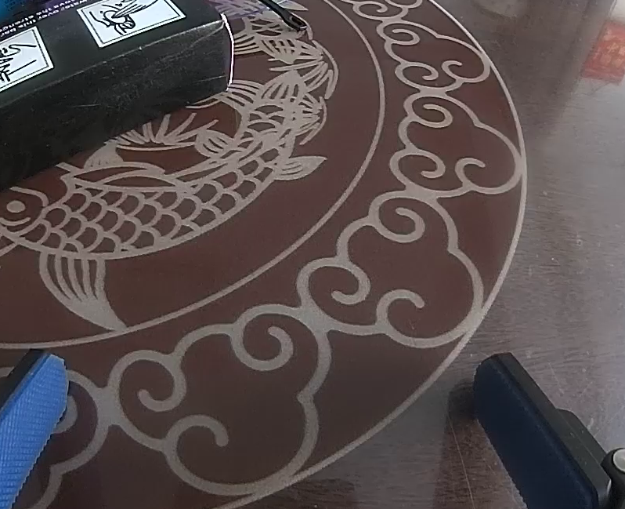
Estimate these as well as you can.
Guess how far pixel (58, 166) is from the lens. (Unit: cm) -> 15.1
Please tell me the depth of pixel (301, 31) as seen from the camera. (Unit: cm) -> 20.3
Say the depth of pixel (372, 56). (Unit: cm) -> 19.6
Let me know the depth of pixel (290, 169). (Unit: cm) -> 15.7
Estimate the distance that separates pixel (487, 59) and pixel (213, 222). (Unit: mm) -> 153
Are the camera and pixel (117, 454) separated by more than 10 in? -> no
